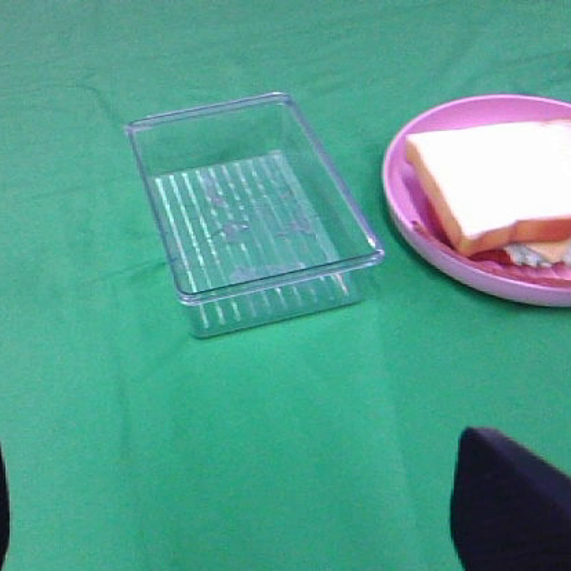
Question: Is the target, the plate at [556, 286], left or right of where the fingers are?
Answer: Right.

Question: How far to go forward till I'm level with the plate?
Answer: 11.9 in.

